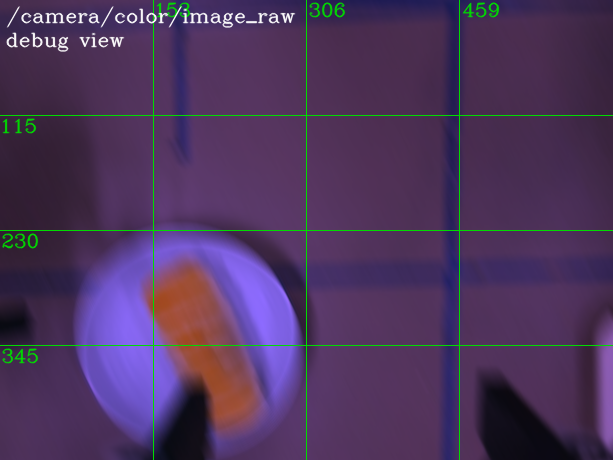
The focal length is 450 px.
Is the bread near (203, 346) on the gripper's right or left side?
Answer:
left
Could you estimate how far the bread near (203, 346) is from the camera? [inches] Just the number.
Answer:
14.9
